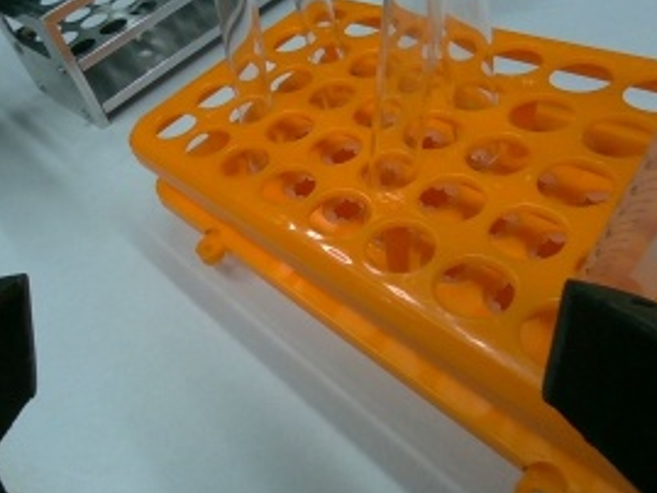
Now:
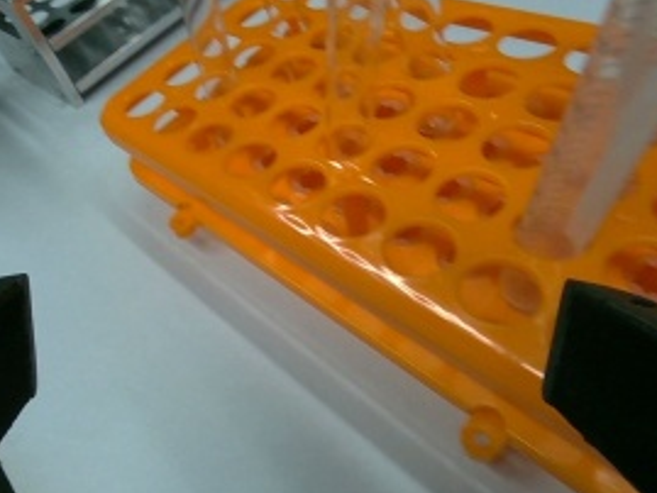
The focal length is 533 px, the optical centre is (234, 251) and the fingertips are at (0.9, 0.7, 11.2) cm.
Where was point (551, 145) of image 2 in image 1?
[616, 183]
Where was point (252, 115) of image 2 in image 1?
[288, 141]
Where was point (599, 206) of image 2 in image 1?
out of view
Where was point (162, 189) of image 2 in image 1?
[189, 213]
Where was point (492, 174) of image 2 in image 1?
[550, 211]
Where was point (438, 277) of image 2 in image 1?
[495, 319]
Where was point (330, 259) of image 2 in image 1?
[367, 292]
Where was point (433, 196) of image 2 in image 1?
[486, 232]
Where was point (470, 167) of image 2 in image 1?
[526, 202]
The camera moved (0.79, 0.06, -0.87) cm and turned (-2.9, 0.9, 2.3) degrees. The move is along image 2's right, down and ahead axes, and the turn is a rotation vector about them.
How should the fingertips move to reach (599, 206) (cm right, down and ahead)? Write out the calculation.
Same point in image 1: out of view, so can't triangulate
Depth by eye ≈ 11.6 cm
Right of the camera = (x - centre x) · depth / focal length = (599 - 234) · 11.6 / 533 = 7.9 cm
Down from the camera = (y - centre y) · depth / focal length = (206 - 251) · 11.6 / 533 = -1.0 cm
From the fingertips = (right, down, depth) - fingertips = (7.9, -1.0, 11.6) - (0.9, 0.7, 11.2) = (7.0, -1.7, 0.4) cm
Between the fingers? no
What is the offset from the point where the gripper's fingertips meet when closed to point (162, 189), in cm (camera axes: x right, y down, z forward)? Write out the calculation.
Same point in image 1: (189, 213)
Lens distortion: small
With the camera's turn undone = (189, 213) rotated by (2.9, -0.9, -2.3) degrees = (178, 188)
Shift in x = 178 - 162 = 16 px
Pixels from centre = 178 - 234 = -56 px
Depth = (focal length · move right - pixels from centre · move ahead) / shift = (533 · 0.79 - (-56) · (-0.87)) / 16 = (421.07 - 48.72) / 16 = 372.35 / 16 = 23.3 cm
Right of the camera = (x - centre x) · depth / focal length = (162 - 234) · 23.3 / 533 = -3.1 cm
Down from the camera = (y - centre y) · depth / focal length = (189 - 251) · 23.3 / 533 = -2.7 cm
From the fingertips = (right, down, depth) - fingertips = (-3.1, -2.7, 23.3) - (0.9, 0.7, 11.2) = (-4.0, -3.4, 12.1) cm
Between the fingers? no
